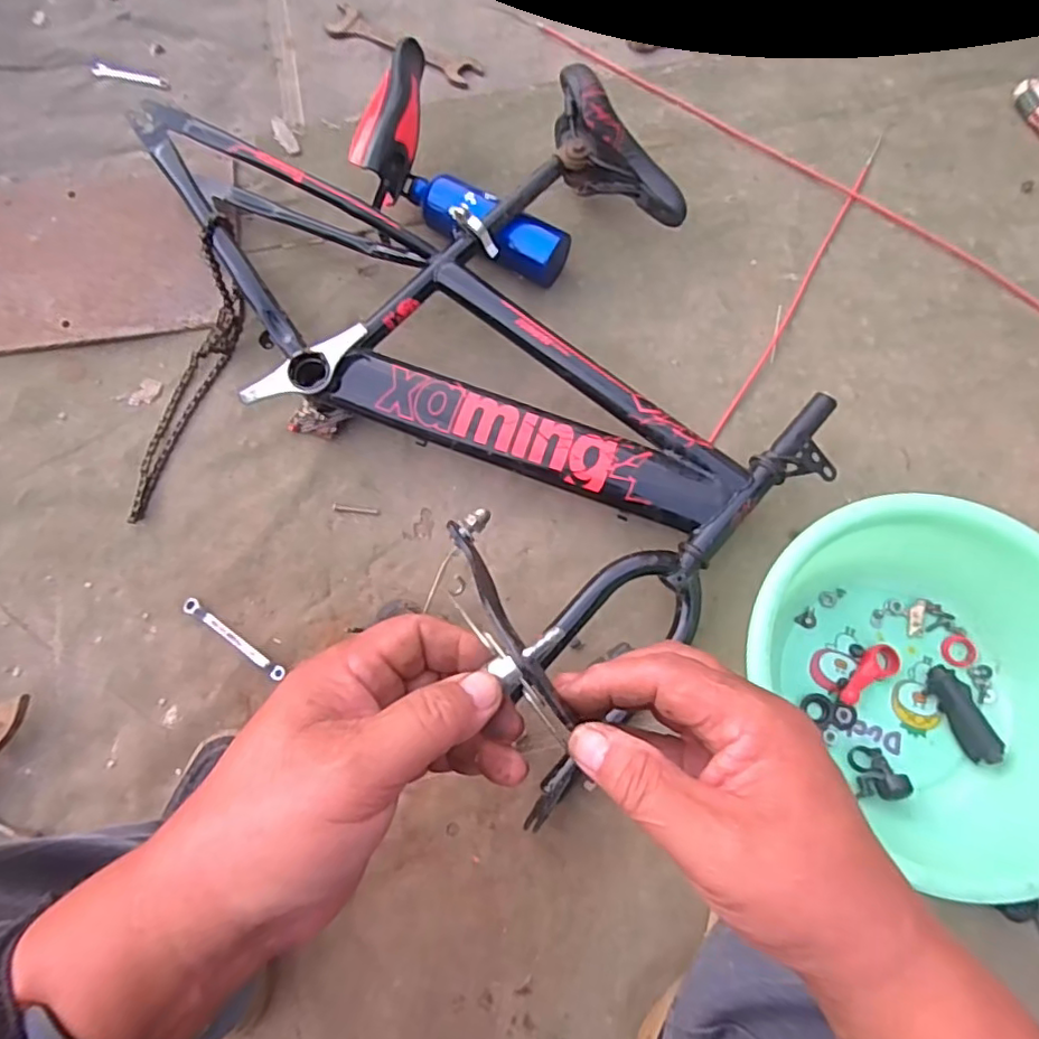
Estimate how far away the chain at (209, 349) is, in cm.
77.4
